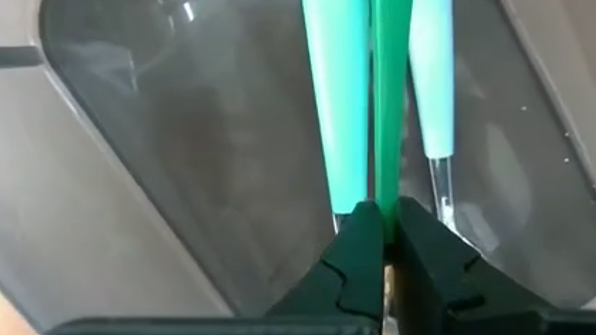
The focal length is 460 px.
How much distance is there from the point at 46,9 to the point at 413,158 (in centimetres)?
11.4

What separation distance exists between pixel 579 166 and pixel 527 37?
46 millimetres

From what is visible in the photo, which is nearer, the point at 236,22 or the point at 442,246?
the point at 442,246

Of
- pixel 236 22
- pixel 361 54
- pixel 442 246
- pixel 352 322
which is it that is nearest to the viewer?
pixel 352 322

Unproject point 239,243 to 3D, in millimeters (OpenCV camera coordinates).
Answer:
(-18, 24, 148)

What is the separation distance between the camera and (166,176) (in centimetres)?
14.2

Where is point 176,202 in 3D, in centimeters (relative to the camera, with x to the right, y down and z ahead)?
(-3.7, 1.0, 14.4)

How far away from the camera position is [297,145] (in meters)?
0.140

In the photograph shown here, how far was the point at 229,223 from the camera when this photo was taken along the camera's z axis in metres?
0.146

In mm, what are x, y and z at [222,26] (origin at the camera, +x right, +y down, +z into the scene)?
(-22, -40, 131)

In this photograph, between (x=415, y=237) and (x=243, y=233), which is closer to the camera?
(x=415, y=237)

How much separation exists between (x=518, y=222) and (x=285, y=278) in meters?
0.078

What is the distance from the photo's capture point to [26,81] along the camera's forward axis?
0.446ft

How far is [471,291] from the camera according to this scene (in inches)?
2.48

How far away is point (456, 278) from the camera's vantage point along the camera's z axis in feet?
0.220

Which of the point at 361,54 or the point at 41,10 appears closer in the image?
the point at 361,54

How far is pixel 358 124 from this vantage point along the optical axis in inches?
4.35

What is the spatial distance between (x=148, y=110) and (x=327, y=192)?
5.8 cm

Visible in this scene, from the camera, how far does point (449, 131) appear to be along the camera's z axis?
0.133 m

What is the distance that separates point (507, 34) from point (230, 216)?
101 millimetres

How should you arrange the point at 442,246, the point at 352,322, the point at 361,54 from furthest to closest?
the point at 361,54, the point at 442,246, the point at 352,322

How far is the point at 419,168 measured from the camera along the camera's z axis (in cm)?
14.1

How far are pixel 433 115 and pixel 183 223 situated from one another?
82mm
